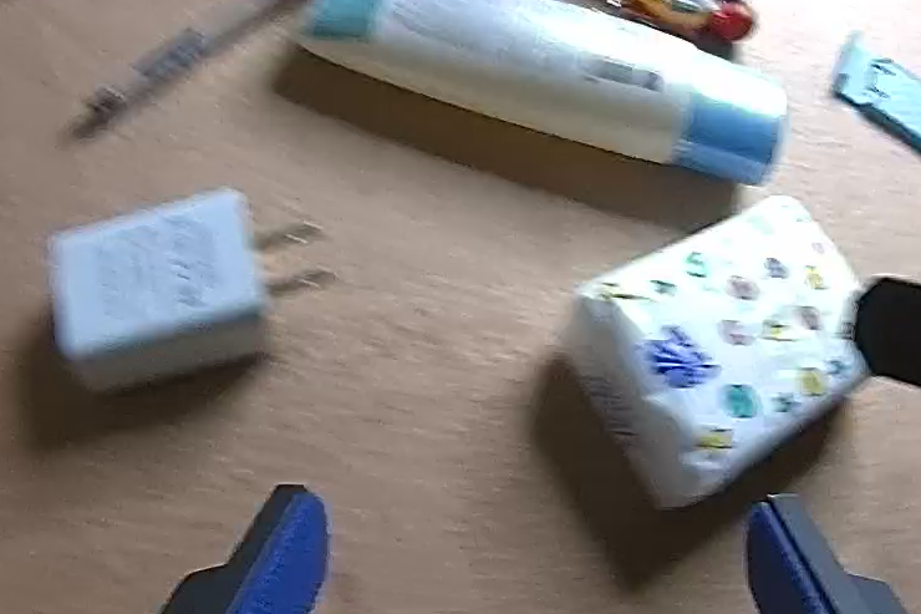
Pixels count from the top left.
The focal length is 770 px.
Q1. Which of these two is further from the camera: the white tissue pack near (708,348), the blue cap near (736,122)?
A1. The blue cap

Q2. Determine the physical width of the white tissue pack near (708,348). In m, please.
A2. About 0.052 m

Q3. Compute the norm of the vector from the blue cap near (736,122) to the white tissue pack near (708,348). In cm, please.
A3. About 7.4 cm

